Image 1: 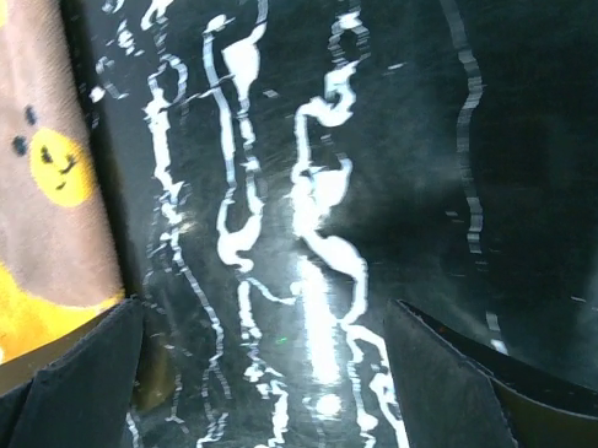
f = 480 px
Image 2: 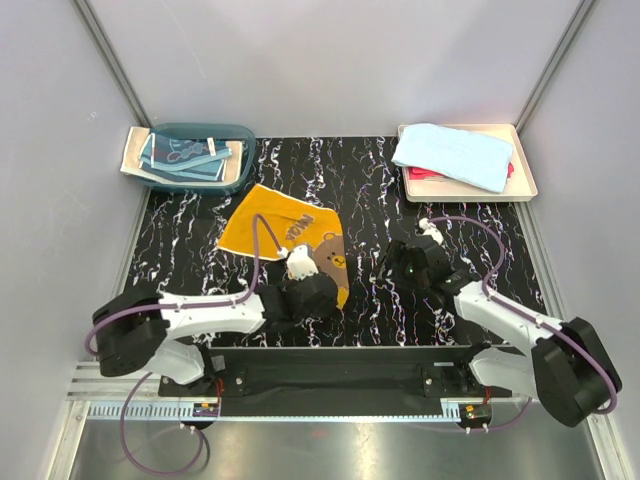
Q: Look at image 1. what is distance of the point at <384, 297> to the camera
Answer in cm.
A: 18.7
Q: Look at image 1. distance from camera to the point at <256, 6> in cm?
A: 19.2
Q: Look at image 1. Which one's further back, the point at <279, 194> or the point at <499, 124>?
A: point at <279, 194>
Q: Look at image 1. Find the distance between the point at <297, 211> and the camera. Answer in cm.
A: 19.6
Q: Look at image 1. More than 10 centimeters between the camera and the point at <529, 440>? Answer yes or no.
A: no
